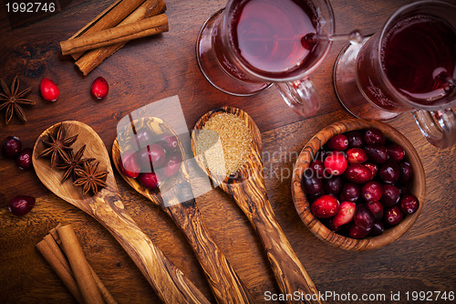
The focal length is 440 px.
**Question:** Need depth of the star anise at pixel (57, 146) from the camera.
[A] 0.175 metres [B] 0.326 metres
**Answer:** B

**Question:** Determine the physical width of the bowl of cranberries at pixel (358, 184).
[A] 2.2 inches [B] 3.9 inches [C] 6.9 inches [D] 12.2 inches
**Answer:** B

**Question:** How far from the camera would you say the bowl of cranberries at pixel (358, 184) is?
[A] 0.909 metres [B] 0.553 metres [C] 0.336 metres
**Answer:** C

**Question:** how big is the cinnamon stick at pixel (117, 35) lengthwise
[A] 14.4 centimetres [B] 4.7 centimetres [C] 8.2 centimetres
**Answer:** C

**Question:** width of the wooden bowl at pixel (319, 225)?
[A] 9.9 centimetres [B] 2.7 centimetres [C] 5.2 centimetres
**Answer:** A

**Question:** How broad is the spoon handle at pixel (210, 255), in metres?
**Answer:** 0.018 metres

